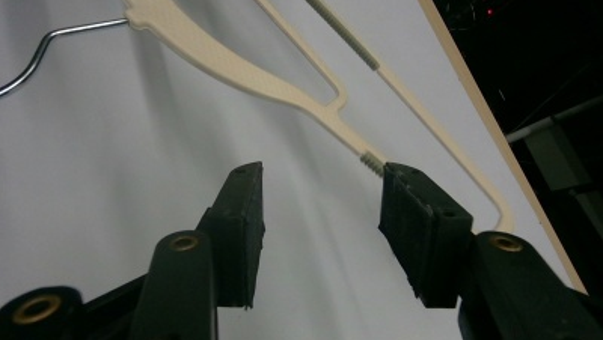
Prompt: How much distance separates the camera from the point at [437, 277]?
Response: 7.6 cm.

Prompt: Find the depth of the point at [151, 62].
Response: 20.2 cm.

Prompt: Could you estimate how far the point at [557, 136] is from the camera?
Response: 141.1 cm.

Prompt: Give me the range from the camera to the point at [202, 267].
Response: 6.0 cm.

